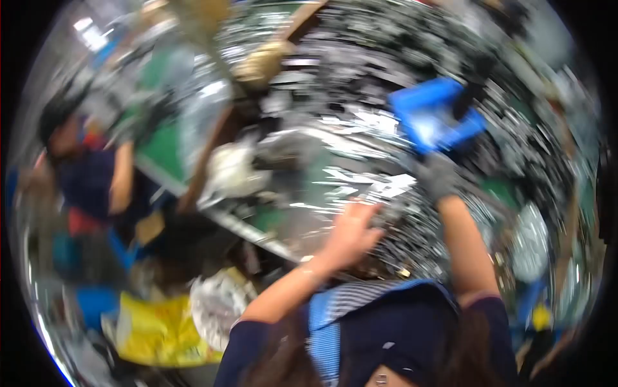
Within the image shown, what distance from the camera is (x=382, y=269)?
0.373m

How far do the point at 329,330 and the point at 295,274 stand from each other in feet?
0.451

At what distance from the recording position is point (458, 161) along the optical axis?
0.361m

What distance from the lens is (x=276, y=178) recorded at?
512 millimetres

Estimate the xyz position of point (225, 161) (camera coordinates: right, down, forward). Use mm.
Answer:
(-169, -62, 369)

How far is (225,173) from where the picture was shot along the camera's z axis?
1.199ft

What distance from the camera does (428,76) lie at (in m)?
0.413

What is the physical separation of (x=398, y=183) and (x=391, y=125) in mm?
136

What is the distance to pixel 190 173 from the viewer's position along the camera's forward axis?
1.258 feet

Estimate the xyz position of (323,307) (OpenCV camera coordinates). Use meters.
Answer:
(0.017, 0.145, 0.221)

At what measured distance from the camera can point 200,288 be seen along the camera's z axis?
25.09 inches

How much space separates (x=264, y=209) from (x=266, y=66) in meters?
0.324

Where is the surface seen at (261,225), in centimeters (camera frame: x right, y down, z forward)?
(-10.8, 7.0, 42.2)

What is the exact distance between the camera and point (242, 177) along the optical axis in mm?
377

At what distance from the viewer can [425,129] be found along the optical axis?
1.121 ft

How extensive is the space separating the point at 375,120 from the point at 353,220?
0.818 feet
